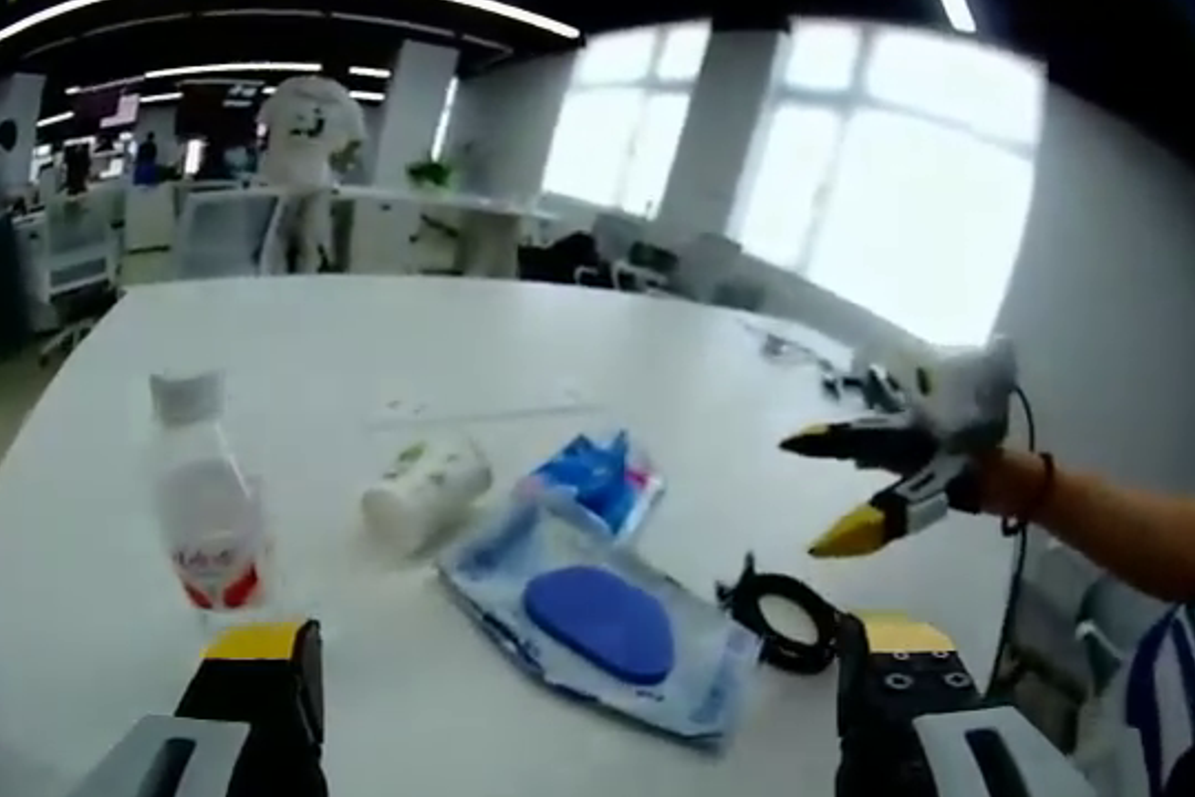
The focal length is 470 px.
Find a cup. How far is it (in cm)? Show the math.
Location: (437, 477)
Endpoints: (396, 460), (454, 518)
Size in pixels = √((454 - 396)² + (518 - 460)²) = 82 px
Actual size ≈ 5.7 cm
Depth = focal length · actual size / size in pixels = 470 · 5.7 / 82 = 32.7 cm
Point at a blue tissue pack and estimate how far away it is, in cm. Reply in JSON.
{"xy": [594, 620], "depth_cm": 29.0}
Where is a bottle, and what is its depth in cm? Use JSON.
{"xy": [204, 497], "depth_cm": 14.4}
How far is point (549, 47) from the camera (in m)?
3.957
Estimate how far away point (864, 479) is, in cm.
62.0
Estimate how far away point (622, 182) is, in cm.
342.3
